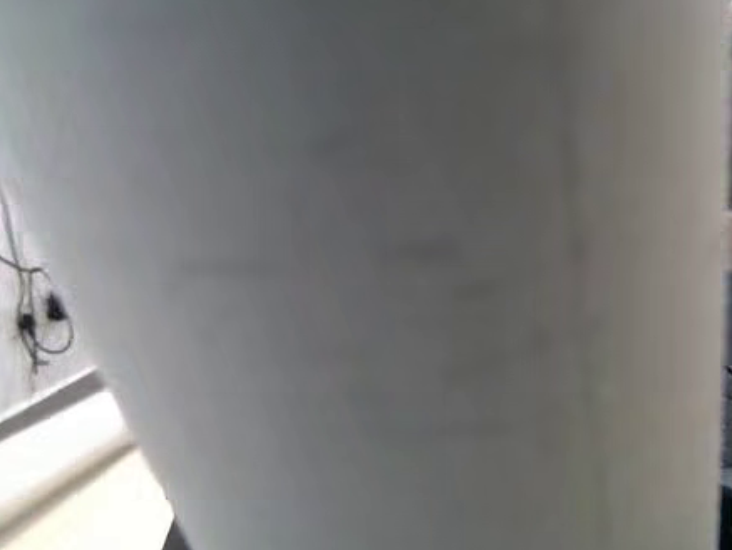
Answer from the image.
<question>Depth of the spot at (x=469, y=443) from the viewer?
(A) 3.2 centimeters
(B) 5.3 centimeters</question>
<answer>B</answer>
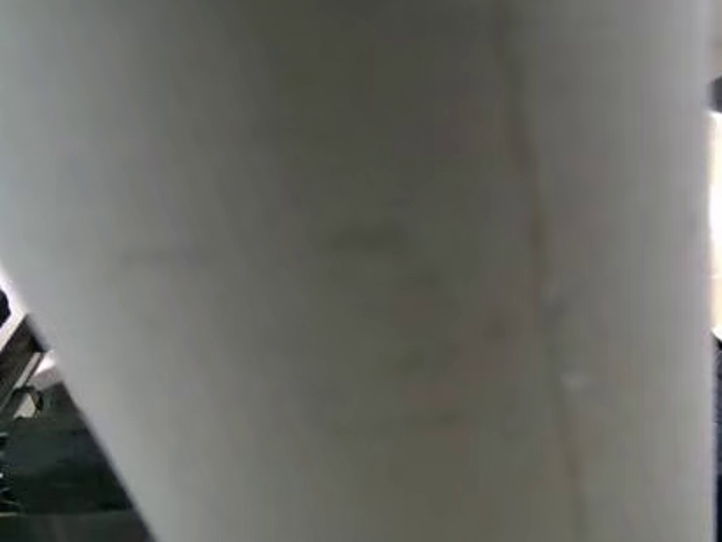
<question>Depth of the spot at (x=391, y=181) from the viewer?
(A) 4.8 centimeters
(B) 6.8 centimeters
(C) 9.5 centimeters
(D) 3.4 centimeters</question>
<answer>A</answer>
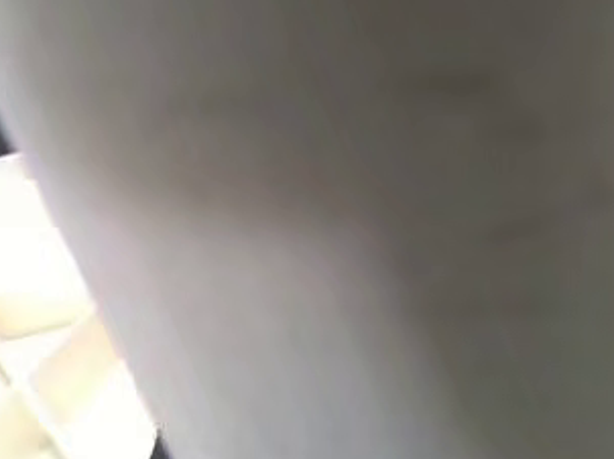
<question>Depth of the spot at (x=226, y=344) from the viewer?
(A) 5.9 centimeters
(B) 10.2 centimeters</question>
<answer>A</answer>
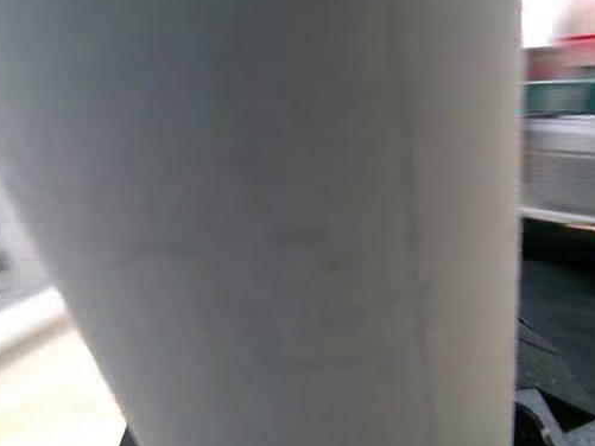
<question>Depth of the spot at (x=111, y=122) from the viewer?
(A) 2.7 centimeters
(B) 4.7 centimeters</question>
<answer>B</answer>
